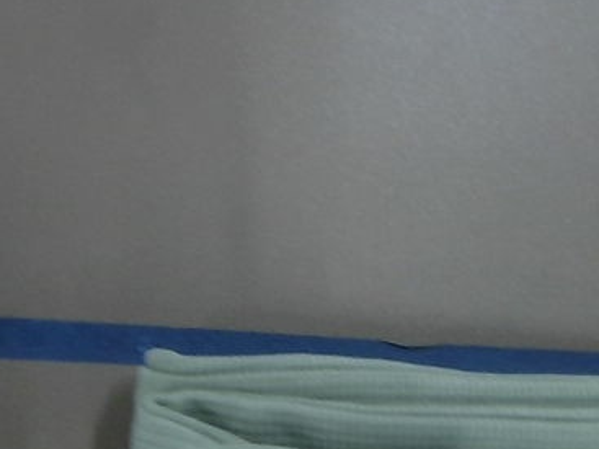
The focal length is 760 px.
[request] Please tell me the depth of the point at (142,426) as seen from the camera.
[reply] About 17.9 centimeters
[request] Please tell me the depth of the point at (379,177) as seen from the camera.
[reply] About 21.4 centimeters
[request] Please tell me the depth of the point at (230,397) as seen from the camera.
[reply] About 18.3 centimeters
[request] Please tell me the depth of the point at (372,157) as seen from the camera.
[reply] About 21.5 centimeters
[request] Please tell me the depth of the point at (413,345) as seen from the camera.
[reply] About 20.7 centimeters
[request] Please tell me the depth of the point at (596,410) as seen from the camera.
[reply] About 20.1 centimeters
